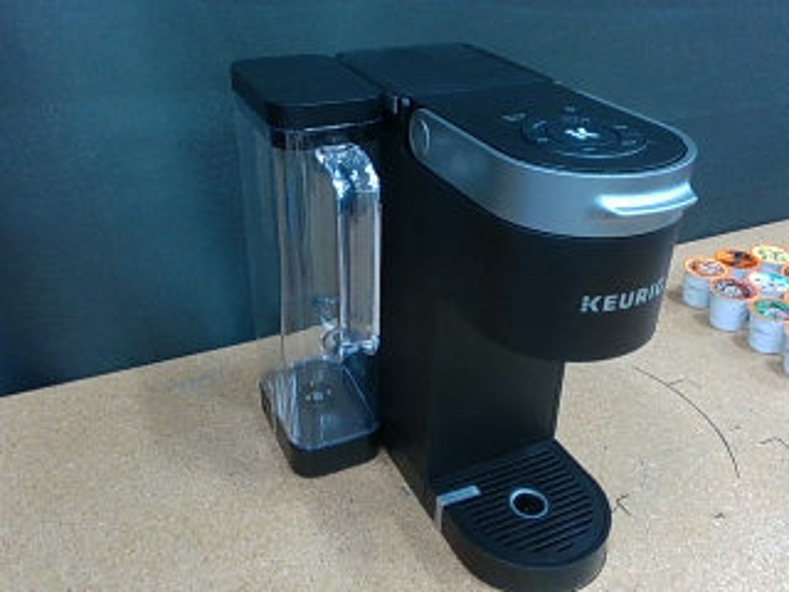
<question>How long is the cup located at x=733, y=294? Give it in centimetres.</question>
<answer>I make the cup located at x=733, y=294 about 5.8 cm.</answer>
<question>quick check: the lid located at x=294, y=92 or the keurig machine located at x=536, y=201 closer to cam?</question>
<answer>The keurig machine is closer to the camera.</answer>
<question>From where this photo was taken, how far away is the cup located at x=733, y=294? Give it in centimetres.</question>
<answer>Around 80.2 cm.</answer>
